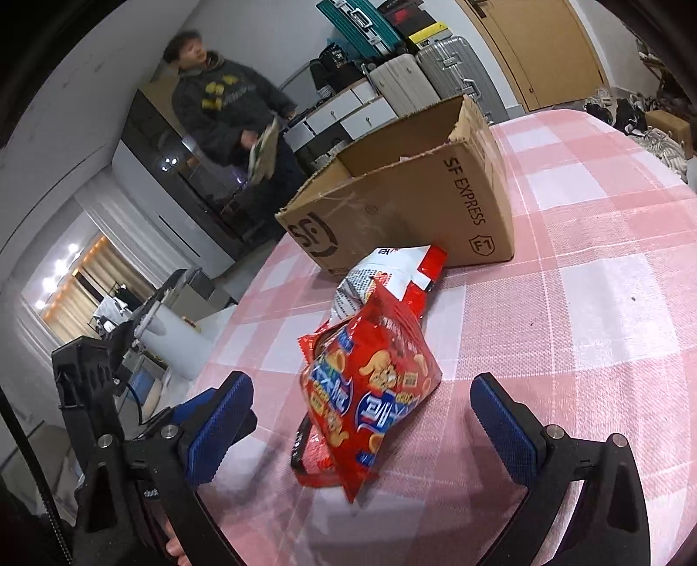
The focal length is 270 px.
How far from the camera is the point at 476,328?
176 millimetres

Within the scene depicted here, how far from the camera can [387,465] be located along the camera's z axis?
0.147 meters

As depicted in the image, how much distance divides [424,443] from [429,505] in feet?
0.132

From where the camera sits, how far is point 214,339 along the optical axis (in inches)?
32.03

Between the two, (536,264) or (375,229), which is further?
(375,229)

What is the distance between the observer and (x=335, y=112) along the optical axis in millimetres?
1596

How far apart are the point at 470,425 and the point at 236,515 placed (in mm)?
231

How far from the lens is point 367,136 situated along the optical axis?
31.5cm

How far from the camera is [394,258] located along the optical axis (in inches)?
7.90

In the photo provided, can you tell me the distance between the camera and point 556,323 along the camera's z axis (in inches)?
5.43

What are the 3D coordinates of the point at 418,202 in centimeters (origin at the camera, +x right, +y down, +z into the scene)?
(4.1, -7.2, 18.4)

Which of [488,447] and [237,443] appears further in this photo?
[237,443]

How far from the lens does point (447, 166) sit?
5.96 inches

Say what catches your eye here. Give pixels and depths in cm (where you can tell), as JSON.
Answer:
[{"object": "pink checked tabletop", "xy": [588, 305], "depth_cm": 12.7}, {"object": "open brown cardboard box", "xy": [401, 205], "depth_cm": 19.2}, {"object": "crinkly red foil snack bag", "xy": [370, 401], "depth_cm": 12.0}, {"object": "white-and-red packet", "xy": [384, 279]}]

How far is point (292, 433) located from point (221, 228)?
3.377 meters

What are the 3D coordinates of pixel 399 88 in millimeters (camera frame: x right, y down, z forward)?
(249, -1409, 1356)

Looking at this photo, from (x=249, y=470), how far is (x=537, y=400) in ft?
0.829

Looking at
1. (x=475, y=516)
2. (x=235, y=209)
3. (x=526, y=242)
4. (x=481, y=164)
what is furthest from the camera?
(x=235, y=209)
